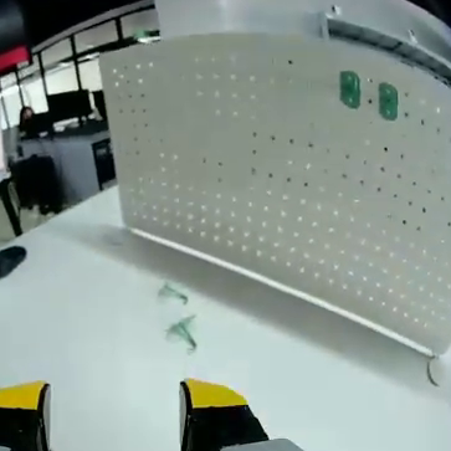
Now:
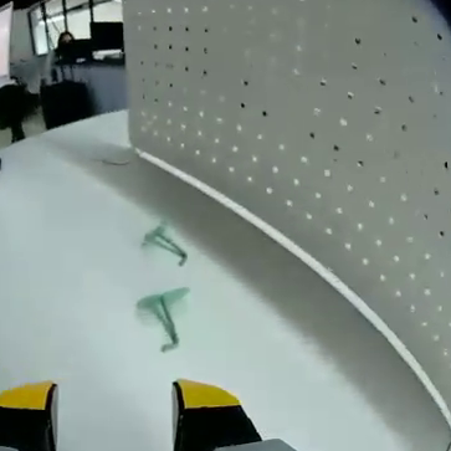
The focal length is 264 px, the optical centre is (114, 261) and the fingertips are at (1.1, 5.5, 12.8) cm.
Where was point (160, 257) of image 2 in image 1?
[172, 302]
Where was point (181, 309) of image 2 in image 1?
[193, 327]
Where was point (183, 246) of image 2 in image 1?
[185, 293]
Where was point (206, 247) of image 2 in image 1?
[205, 293]
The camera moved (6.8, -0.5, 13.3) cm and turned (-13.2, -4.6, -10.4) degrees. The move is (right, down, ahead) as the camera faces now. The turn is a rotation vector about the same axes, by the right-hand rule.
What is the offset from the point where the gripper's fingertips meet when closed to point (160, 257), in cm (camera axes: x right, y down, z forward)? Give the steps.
Match in image 1: (172, 302)
Lens distortion: small
With the camera's turn undone = (172, 302) rotated by (13.2, 4.6, 10.4) degrees = (191, 253)
Parallax in x = 191 − 160 = 31 px
Pixels from centre = 191 − 114 = 77 px
Depth = (focal length × move right − pixels from centre × move ahead) ÷ parallax = (264 × 6.8 − 77 × 13.3) ÷ 31 = (1795.2 − 1024.1) ÷ 31 = 771.1 ÷ 31 = 24.9 cm
Right of the camera = (x − centre x) × depth ÷ focal length = (160 − 114) × 24.9 ÷ 264 = 4.3 cm
Down from the camera = (y − centre y) × depth ÷ focal length = (257 − 261) × 24.9 ÷ 264 = -0.4 cm
From the fingertips = (right, down, depth) − fingertips = (4.3, -0.4, 24.9) − (1.1, 5.5, 12.8) = (3.2, -5.9, 12.1) cm
Would the fingertips close on that exact spot? no
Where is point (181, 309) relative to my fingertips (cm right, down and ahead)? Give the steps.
Match in image 1: (193, 327)
Lens distortion: too large to triangulate
Estimated depth ≈ 20.7 cm
Right of the camera ≈ 5.4 cm
Down from the camera ≈ 3.9 cm
From the fingertips = (right, down, depth) − fingertips = (5.4, 3.9, 20.7) − (1.1, 5.5, 12.8) = (4.3, -1.6, 7.9) cm
Would the fingertips close on that exact spot? no
